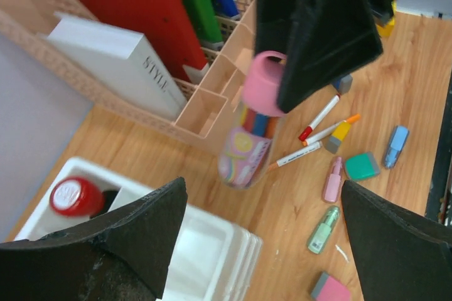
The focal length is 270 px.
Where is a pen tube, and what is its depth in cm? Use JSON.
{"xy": [302, 152], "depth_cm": 50.3}
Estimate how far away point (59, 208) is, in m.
0.221
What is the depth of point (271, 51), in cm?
20.8
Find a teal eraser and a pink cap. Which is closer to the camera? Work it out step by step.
Teal eraser: pixel (361, 167), depth ~ 47.0 cm
Pink cap: pixel (265, 71), depth ~ 19.8 cm
Comparison: 19.8 < 47.0
Closer to the camera: pink cap
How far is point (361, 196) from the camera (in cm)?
11.9
